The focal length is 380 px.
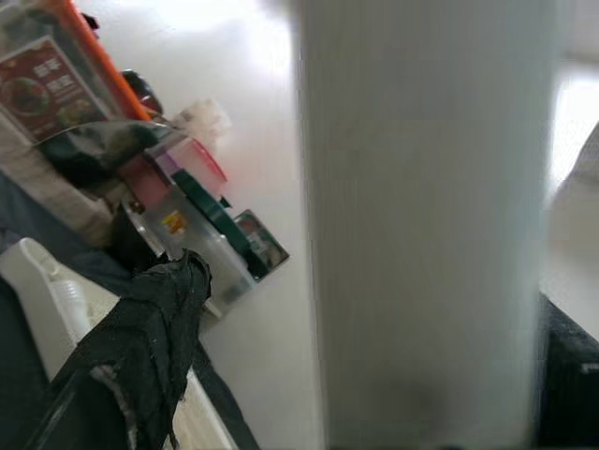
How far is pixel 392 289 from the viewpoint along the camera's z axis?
0.203ft

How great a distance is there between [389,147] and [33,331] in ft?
1.446

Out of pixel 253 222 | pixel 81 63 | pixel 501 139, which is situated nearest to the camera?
pixel 501 139

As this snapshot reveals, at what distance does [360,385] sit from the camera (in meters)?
0.066

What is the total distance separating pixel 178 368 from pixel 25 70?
0.966 metres

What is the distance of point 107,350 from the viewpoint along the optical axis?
6.2 centimetres

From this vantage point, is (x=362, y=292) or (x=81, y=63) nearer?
(x=362, y=292)

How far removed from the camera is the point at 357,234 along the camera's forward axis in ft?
0.206

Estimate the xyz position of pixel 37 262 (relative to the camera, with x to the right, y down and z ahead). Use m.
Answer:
(-0.293, 0.039, 0.424)

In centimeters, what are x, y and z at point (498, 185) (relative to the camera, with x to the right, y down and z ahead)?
(3.1, -0.7, 6.1)

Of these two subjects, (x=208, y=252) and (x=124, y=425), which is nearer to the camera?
(x=124, y=425)

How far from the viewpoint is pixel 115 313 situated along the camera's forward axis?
7.3 cm

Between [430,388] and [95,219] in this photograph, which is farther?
[95,219]

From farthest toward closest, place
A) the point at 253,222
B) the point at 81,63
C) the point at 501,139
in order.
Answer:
the point at 253,222
the point at 81,63
the point at 501,139

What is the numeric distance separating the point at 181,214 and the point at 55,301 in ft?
1.853

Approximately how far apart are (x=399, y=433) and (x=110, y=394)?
0.048m

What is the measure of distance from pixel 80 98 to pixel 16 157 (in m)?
0.192

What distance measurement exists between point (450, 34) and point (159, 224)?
99.0 cm

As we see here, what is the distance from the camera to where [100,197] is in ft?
3.447

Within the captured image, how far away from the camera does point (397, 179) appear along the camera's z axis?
2.40 inches

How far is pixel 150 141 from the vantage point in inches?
41.93

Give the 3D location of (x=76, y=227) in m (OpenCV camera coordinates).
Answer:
(-0.573, 0.000, 0.973)

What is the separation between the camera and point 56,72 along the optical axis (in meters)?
0.823
